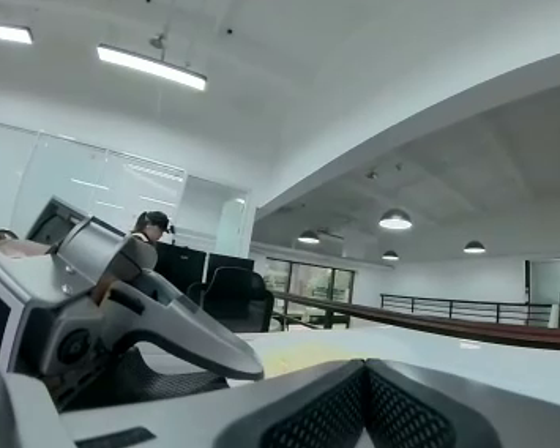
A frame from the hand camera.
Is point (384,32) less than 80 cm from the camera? no
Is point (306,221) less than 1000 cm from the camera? yes
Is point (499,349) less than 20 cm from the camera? no
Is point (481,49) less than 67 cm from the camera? no
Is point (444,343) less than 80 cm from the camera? yes
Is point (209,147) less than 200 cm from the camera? no
